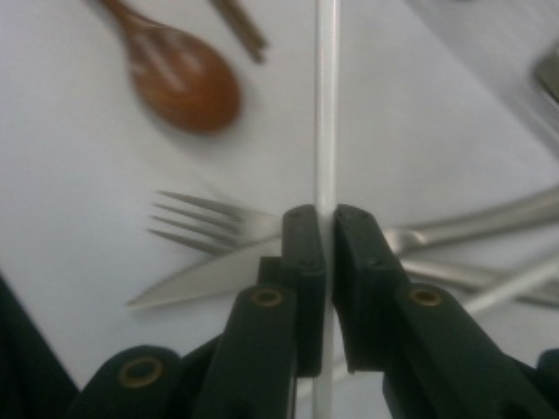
Tell me the distance between the spot at 247,161 and the spot at 34,140. Measure in millimeters.
Answer: 100
Compute the depth of the spot at 521,151 in camera coordinates. Measure in millimeters.
Answer: 185
Quick one: depth of the spot at 86,42, in millimeters?
Answer: 190
